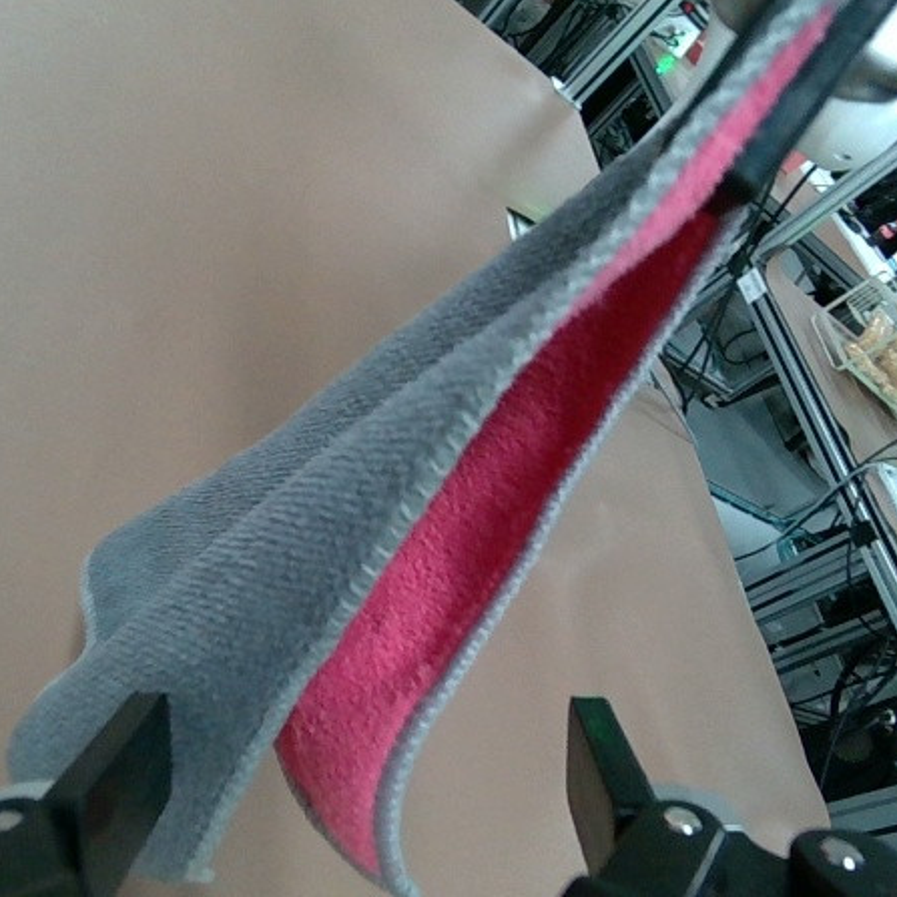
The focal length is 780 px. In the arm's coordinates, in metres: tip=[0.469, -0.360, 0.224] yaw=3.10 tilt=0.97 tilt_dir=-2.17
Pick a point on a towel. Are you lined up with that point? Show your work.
Towel: at (314, 594)
Spot straight below the gripper: (370, 718)
Gap right in the picture ≈ -0.027 m
Gap up in the picture ≈ 0.011 m
Picture right, in the arm's axes = (cos(yaw), sin(yaw)) = (cos(3.10), sin(3.10)) = (-0.999, 0.042)
Picture up, in the arm's axes = (-sin(yaw), cos(yaw)) = (-0.042, -0.999)
Move = gap right × picture right + gap up × picture up = -0.027 × (-0.999, 0.042) + 0.011 × (-0.042, -0.999) = (0.027, -0.012) m
Goal = tip + move = (0.469, -0.360) + (0.027, -0.012) = (0.496, -0.372) m
Length of the move = √(0.027² + (-0.012)²) = 0.030 m
Lined up (within 0.02 m)? 0.030 ≥ 0.02, so no
